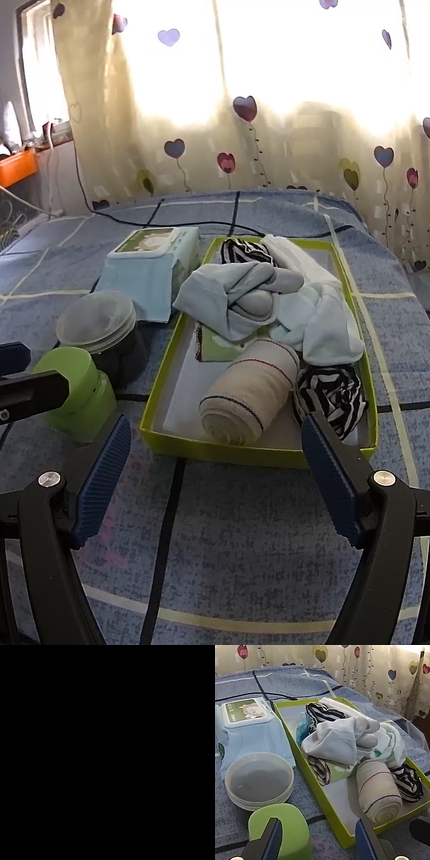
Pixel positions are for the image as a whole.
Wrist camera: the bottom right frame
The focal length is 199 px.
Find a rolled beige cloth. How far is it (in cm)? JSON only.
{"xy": [378, 795], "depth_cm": 20.4}
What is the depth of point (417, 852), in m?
0.205
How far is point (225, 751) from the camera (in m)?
0.224
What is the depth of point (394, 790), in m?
0.207
